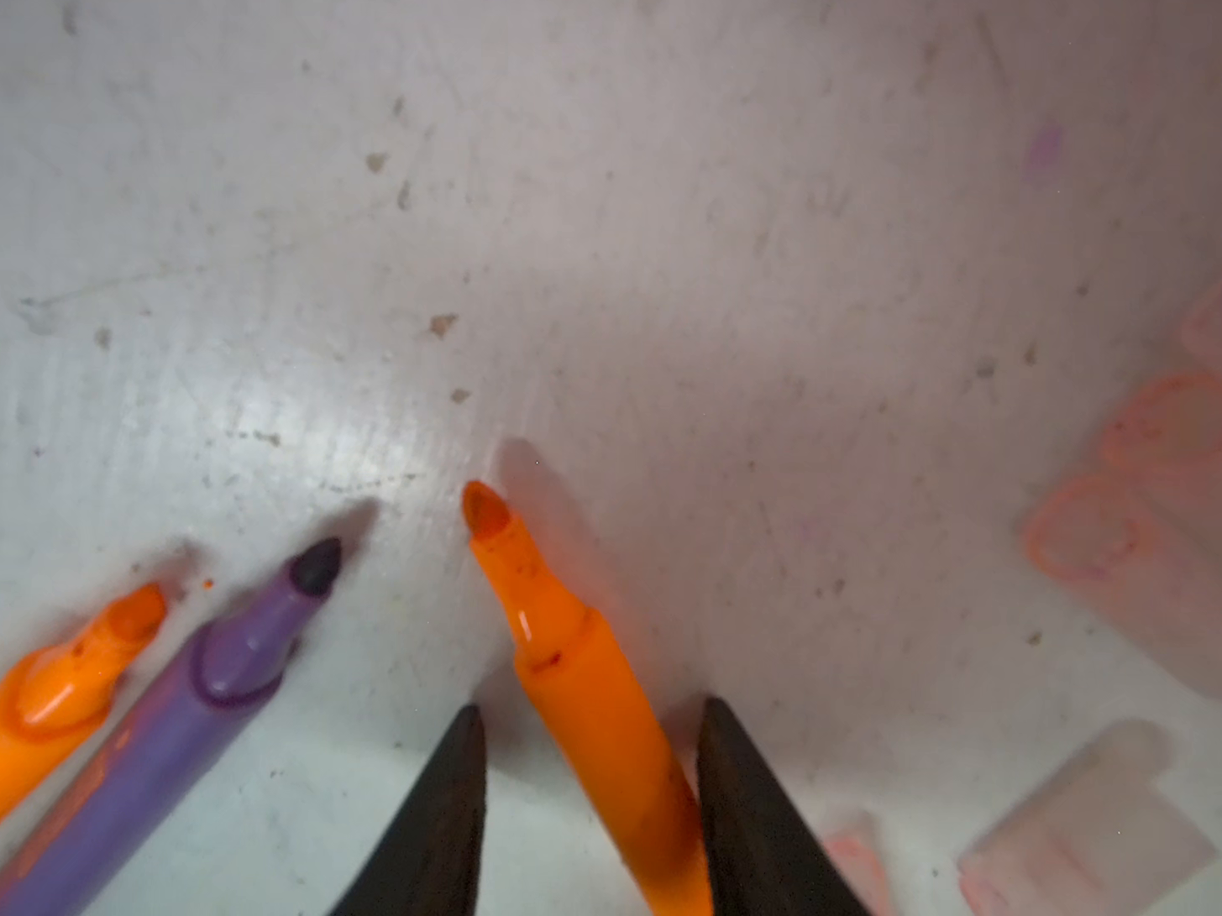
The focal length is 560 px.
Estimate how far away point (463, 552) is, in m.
0.087
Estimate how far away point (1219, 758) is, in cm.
9.7
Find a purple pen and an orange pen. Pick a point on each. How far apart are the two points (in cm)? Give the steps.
Purple pen: pixel (215, 683), depth ≈ 8.0 cm
Orange pen: pixel (47, 708), depth ≈ 8.1 cm
Gap across the image ≈ 2.5 cm
Depth gap = 8.1 - 8.0 = 0.1 cm
Distance = sqrt(gap across the image^2 + depth gap^2) = sqrt(2.5^2 + 0.1^2) = 2.5 cm
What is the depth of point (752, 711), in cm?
9.5
